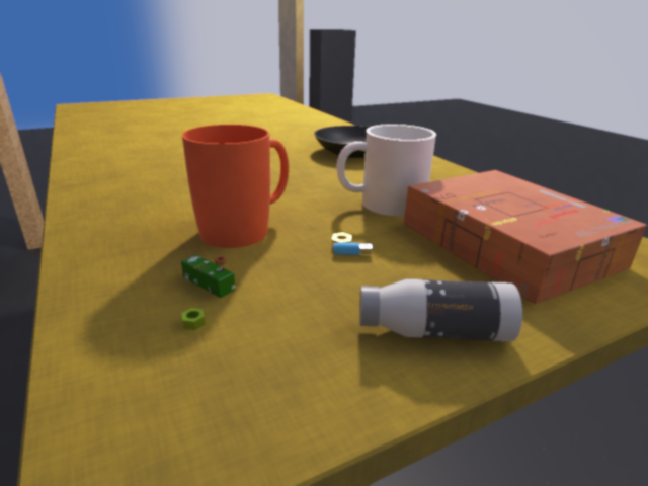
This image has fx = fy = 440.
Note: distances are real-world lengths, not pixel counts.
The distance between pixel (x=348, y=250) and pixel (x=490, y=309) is 16.7 centimetres.
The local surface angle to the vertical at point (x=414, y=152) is 0°.
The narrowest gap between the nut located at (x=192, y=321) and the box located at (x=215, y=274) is 2.8 centimetres.
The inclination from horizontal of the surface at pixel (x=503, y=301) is 34°.
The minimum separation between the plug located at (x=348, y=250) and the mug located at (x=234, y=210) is 7.9 centimetres.
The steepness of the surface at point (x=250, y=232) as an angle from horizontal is 83°.
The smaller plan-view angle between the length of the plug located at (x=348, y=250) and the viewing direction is 90°.
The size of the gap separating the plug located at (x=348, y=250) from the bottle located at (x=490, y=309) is 9.9 centimetres.
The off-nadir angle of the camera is 63°.
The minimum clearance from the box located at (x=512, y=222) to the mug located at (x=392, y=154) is 1.7 centimetres.
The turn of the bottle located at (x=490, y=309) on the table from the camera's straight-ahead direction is 88°.
